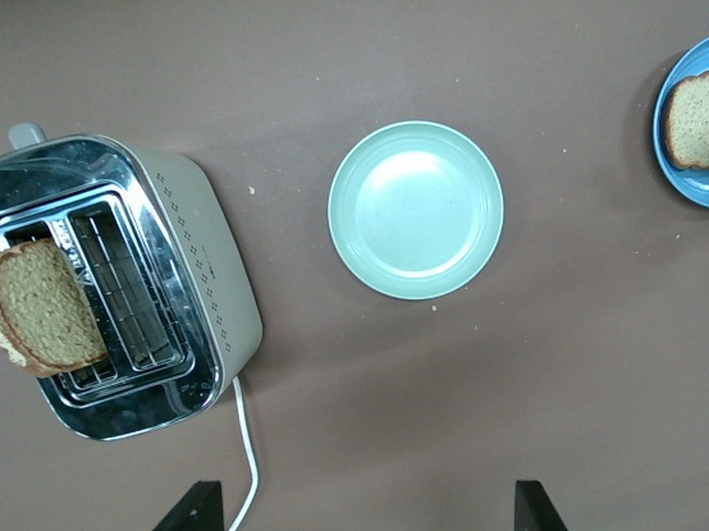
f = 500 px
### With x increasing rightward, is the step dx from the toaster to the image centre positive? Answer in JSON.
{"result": "yes"}

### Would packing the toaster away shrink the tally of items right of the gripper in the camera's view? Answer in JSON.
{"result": "no"}

